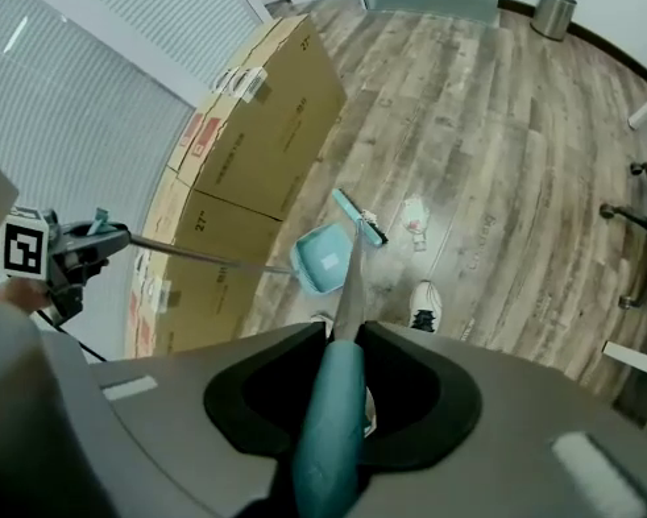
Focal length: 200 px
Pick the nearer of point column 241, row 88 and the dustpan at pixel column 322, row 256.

Point column 241, row 88

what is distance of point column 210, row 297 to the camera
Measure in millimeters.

Approximately 696 millimeters

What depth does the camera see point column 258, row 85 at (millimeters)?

Approximately 434 millimeters

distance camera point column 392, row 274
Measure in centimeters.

Approximately 68.4 centimeters

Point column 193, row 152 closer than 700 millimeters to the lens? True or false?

True

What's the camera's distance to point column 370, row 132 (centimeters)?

Approximately 72.4 centimeters

